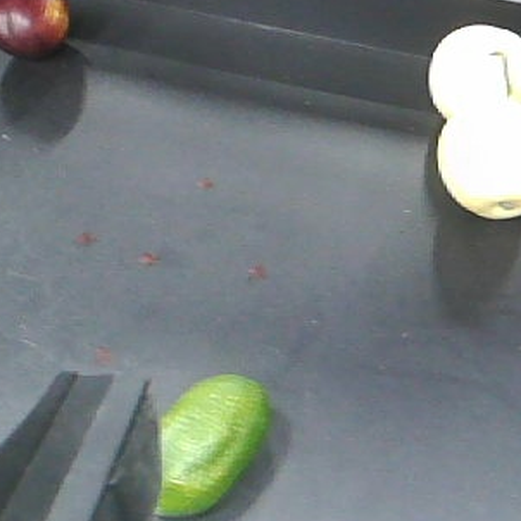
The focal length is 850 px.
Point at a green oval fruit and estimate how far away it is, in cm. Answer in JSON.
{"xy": [213, 444], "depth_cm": 43.8}
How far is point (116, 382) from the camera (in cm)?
10.9
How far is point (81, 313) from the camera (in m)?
0.55
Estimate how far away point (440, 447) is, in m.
0.49
